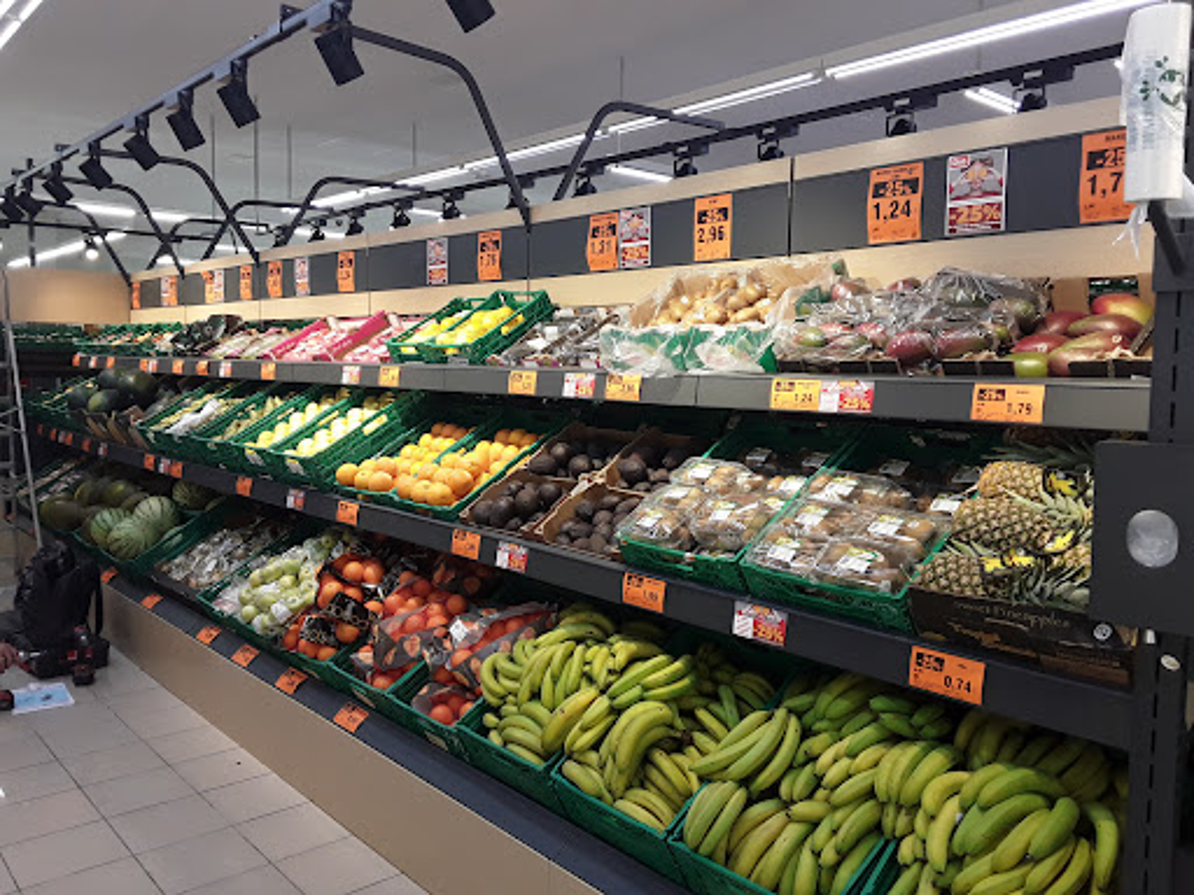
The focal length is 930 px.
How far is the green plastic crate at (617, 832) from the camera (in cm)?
224.2
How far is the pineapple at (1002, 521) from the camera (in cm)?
175.5
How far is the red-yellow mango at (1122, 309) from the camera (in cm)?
193.5
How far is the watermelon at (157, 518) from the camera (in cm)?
528.1
